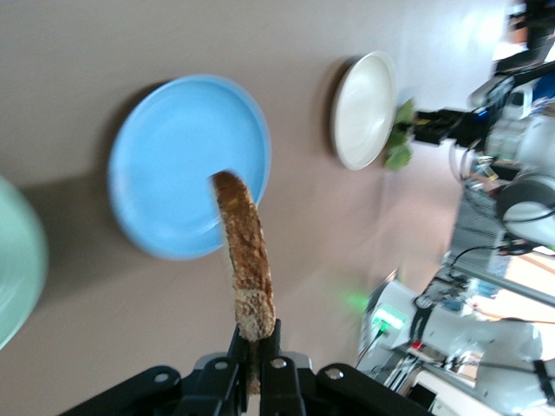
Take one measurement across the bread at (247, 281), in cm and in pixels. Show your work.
Physical size ≈ 1.6 cm
Endpoints: (232, 284), (271, 277)
Size in pixels = sqrt((271 - 232)^2 + (284 - 277)^2) = 40 px
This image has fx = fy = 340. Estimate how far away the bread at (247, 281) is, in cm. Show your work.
Distance = focal length * physical size / size in pixels = 340 * 1.6 / 40 = 13.6 cm
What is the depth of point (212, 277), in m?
0.462
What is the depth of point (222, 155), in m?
0.404
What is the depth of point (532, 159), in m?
0.592
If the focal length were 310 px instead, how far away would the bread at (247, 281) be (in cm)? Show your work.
Distance = focal length * physical size / size in pixels = 310 * 1.6 / 40 = 12.4 cm
